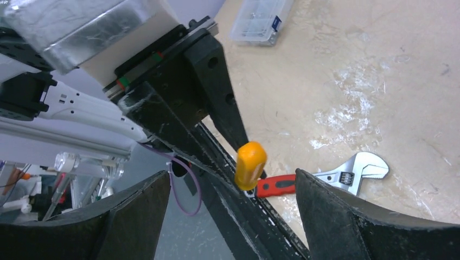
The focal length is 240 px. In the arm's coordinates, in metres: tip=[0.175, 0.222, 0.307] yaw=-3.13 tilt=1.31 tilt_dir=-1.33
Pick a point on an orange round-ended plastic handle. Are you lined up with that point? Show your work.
Orange round-ended plastic handle: pixel (251, 161)
Where the gripper would land if lowered straight down: (238, 176)
Offset right in the image ≈ 0.019 m
Offset up in the image ≈ 0.004 m
Image right, in the arm's axes = (cos(yaw), sin(yaw)) = (cos(-3.13), sin(-3.13)) = (-1.000, -0.012)
Image up, in the arm's axes = (-sin(yaw), cos(yaw)) = (0.012, -1.000)
Move = offset right * image right + offset up * image up = 0.019 * (-1.000, -0.012) + 0.004 * (0.012, -1.000) = (-0.019, -0.004) m
New position = tip + move = (0.175, 0.222) + (-0.019, -0.004) = (0.156, 0.218) m
Length of the move = sqrt((-0.019)^2 + (-0.004)^2) = 0.019 m
Lined up (within 0.02 m)? 0.019 < 0.02, so yes
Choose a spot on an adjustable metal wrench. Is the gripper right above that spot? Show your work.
Adjustable metal wrench: pixel (364, 166)
Where the gripper would land if lowered straight down: (238, 176)
Offset right in the image ≈ 0.026 m
Offset up in the image ≈ 0.058 m
Image right, in the arm's axes = (cos(yaw), sin(yaw)) = (cos(-3.13), sin(-3.13)) = (-1.000, -0.012)
Image up, in the arm's axes = (-sin(yaw), cos(yaw)) = (0.012, -1.000)
Move = offset right * image right + offset up * image up = 0.026 * (-1.000, -0.012) + 0.058 * (0.012, -1.000) = (-0.025, -0.058) m
New position = tip + move = (0.175, 0.222) + (-0.025, -0.058) = (0.150, 0.164) m
Length of the move = sqrt((-0.025)^2 + (-0.058)^2) = 0.063 m
Lined up (within 0.02 m)? 0.063 >= 0.02, so no
